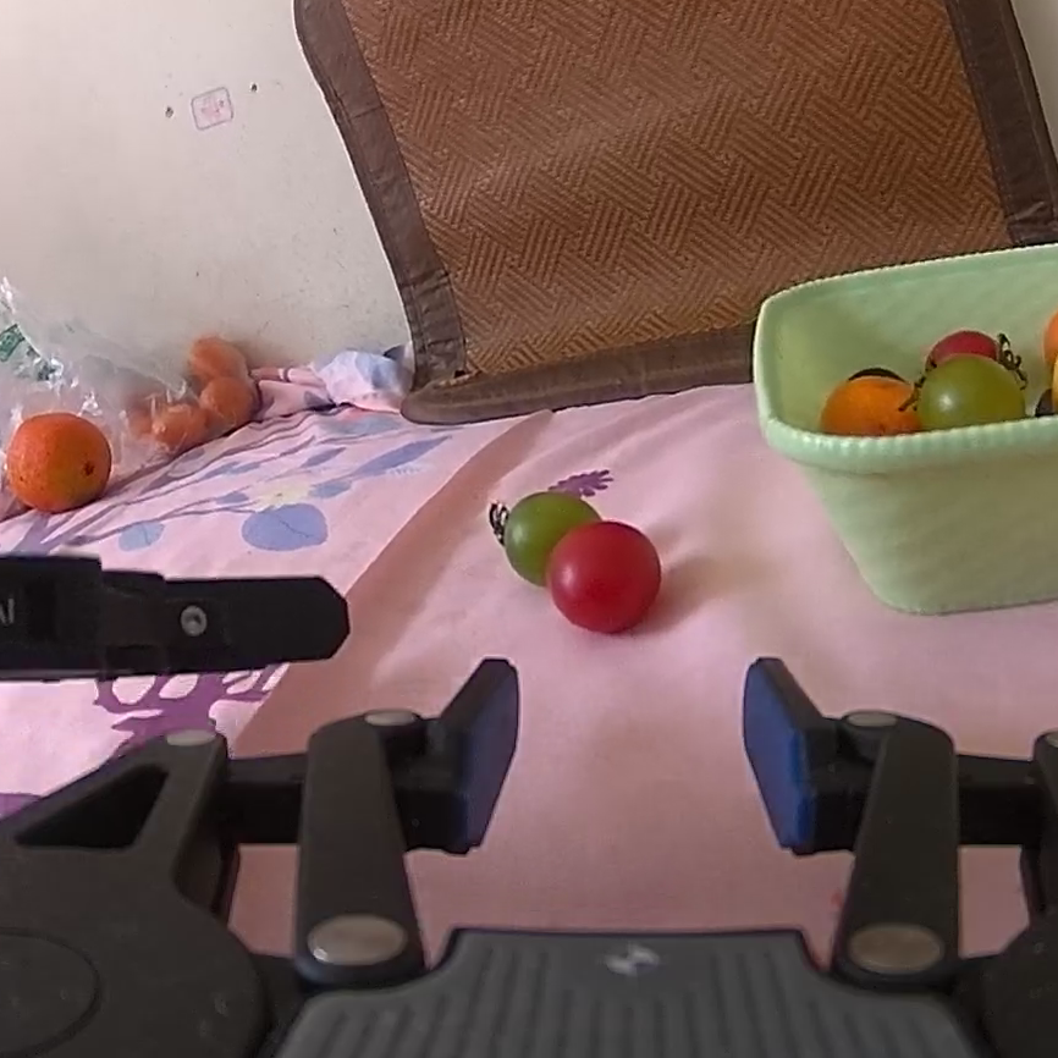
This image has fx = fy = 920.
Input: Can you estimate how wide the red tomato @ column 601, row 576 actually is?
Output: 3.0 cm
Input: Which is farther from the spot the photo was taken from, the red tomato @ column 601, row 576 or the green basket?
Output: The red tomato
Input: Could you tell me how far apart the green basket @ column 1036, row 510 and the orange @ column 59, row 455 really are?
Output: 51.6 cm
